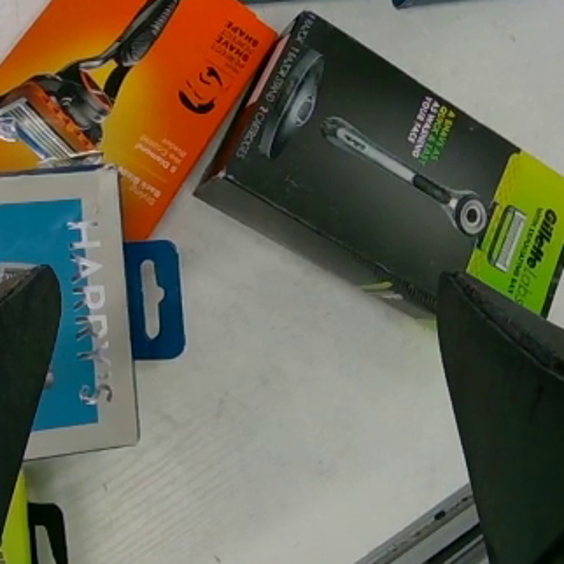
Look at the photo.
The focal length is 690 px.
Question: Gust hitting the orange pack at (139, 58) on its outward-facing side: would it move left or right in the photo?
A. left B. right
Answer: B

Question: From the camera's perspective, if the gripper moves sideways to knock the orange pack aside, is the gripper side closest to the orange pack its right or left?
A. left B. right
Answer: A

